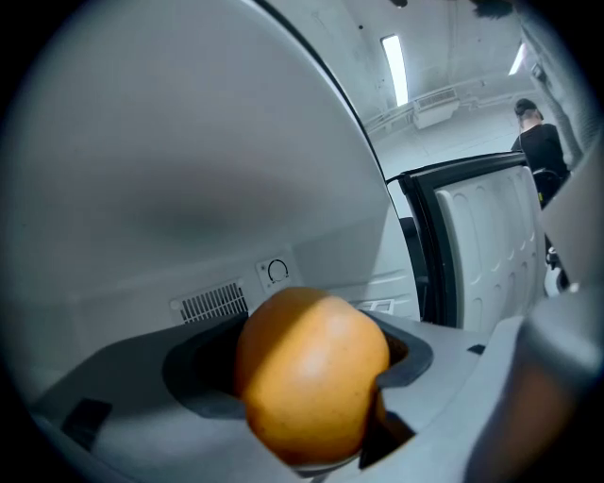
1. distance camera the surface at column 377, row 272
Report lengths in mm. Answer in JSON.
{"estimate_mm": 207}
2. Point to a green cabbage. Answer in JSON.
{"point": null}
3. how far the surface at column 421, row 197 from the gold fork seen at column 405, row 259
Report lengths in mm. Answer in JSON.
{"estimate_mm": null}
4. What's the range from the camera to the surface at column 420, row 308 in mm? Answer in JSON.
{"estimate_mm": 181}
5. Find a vent grille and give the pixel. Answer in JSON.
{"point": [212, 302]}
6. Which of the surface at column 192, row 273 and the thermostat dial is the camera farther from? Answer in JSON.
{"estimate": "thermostat dial"}
